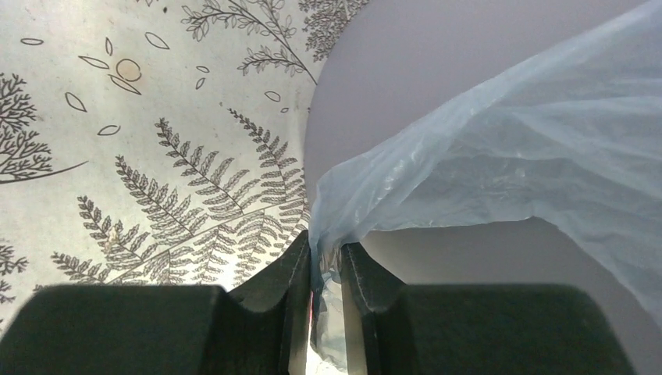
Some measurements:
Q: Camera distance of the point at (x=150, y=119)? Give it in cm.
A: 12.1 centimeters
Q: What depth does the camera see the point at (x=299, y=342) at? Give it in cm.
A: 8.5 centimeters
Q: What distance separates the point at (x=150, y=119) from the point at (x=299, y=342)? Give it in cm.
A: 9.4 centimeters
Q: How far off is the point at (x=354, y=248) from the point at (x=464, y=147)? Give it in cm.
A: 7.7 centimeters
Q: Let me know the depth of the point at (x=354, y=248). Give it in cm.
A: 11.8 centimeters
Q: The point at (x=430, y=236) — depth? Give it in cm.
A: 16.5 centimeters
